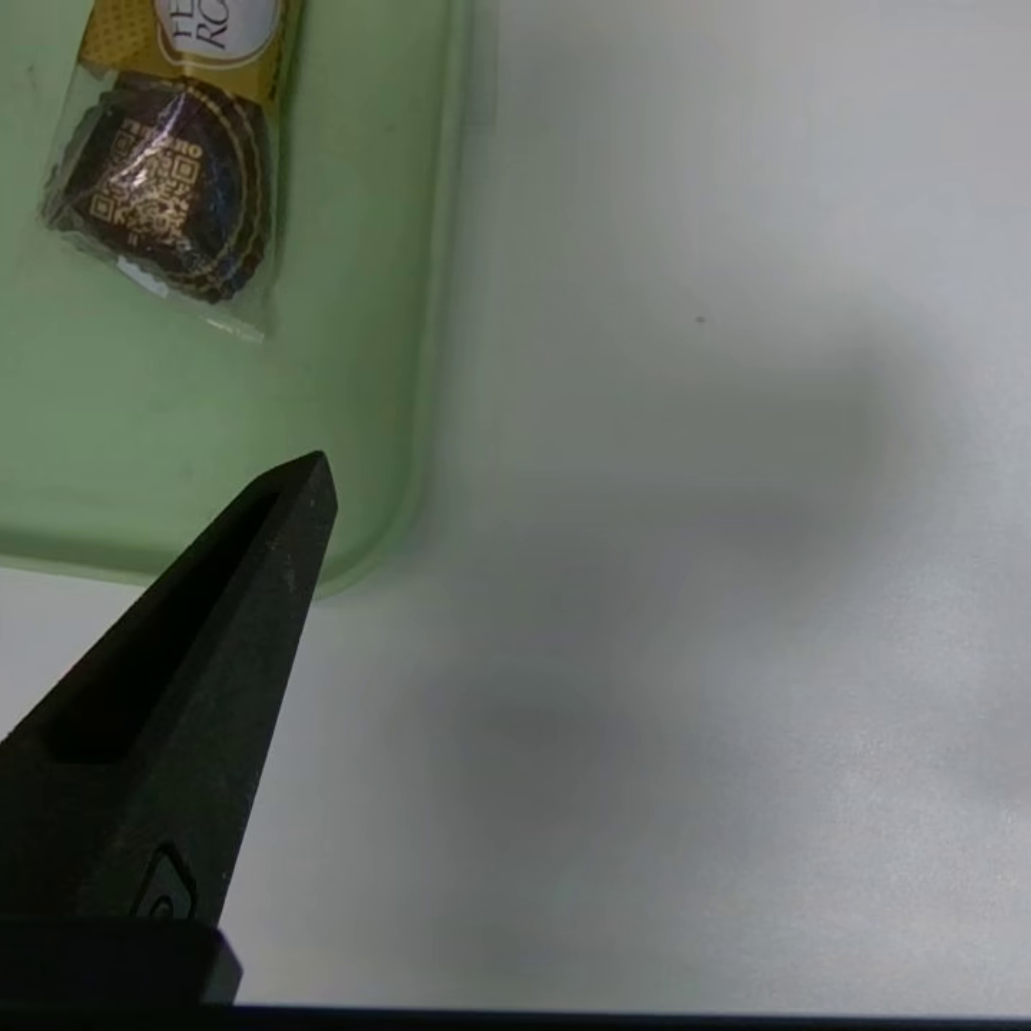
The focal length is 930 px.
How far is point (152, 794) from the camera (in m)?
0.071
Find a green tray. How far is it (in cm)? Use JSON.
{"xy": [13, 420], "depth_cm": 22.6}
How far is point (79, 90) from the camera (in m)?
0.189
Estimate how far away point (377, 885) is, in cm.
22.4
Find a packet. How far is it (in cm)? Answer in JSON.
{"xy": [159, 195], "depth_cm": 18.3}
